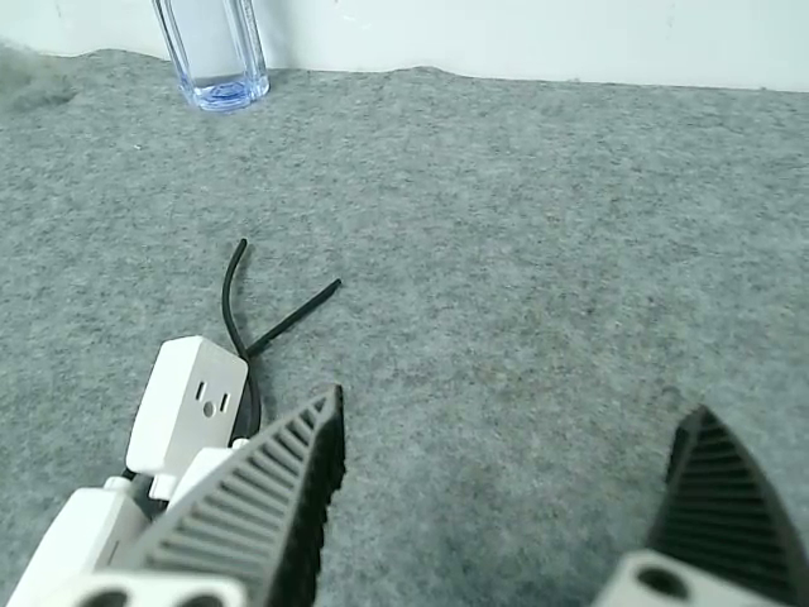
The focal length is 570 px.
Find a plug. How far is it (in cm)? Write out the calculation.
Position in the image: (192, 397)
Opposite edges: (159, 499), (211, 342)
Apparent size = sqrt((211 - 159)**2 + (499 - 342)**2) = 165 px
Physical size ~ 5.7 cm
Depth = focal length * physical size / apparent size = 570 * 5.7 / 165 = 19.7 cm
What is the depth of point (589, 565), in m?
0.191
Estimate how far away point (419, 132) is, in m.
0.376
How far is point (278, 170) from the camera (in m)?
0.354
